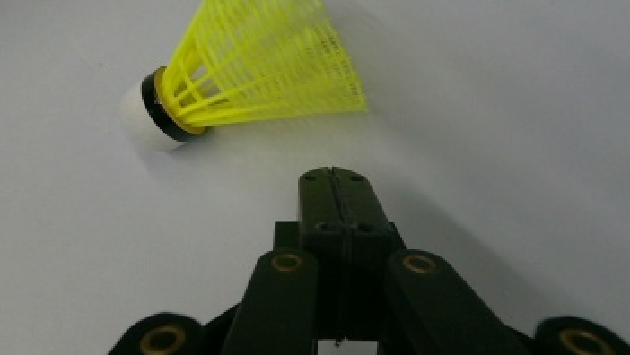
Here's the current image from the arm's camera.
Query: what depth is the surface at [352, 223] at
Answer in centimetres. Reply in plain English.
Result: Relative to the camera, the surface at [352, 223] sits at a depth of 7.9 centimetres.
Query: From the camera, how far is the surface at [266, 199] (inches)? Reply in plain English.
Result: The distance between the lens and the surface at [266, 199] is 5.3 inches.
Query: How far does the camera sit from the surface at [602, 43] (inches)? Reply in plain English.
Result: From the lens, the surface at [602, 43] is about 5.4 inches away.
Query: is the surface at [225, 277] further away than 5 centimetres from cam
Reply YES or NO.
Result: YES.
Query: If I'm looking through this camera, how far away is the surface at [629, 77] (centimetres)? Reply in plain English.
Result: The estimated depth of the surface at [629, 77] from the camera is 13.2 centimetres.
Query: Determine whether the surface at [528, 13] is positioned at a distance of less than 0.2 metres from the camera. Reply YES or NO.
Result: YES.
